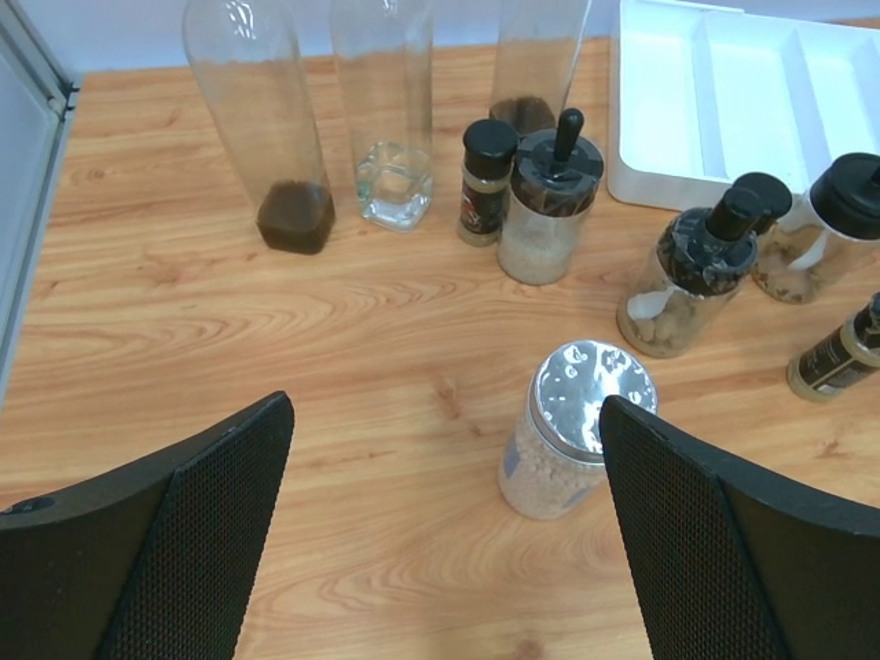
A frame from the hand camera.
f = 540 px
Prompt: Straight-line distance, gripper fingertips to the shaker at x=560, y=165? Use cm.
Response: 26.4

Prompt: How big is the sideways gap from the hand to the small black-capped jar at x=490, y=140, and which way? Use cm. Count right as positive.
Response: 2.9

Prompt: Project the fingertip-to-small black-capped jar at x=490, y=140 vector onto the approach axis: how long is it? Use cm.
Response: 27.3

